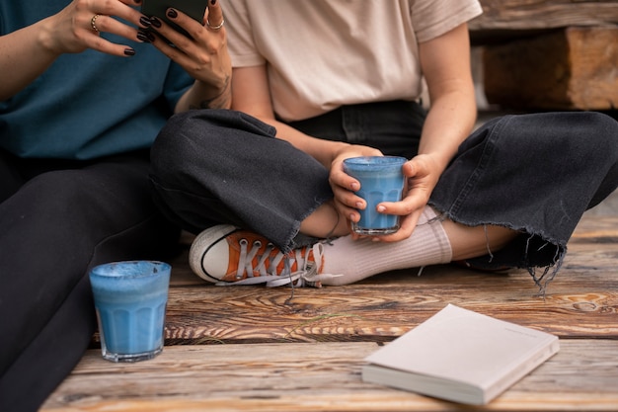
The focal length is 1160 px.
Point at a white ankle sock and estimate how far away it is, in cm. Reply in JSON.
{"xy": [386, 253], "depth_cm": 140.9}
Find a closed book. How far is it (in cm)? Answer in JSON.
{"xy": [459, 356], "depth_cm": 112.6}
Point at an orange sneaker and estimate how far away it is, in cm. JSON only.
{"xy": [252, 260], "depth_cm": 141.3}
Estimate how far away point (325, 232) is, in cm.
142.3
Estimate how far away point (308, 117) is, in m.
1.54
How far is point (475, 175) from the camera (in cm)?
139.5
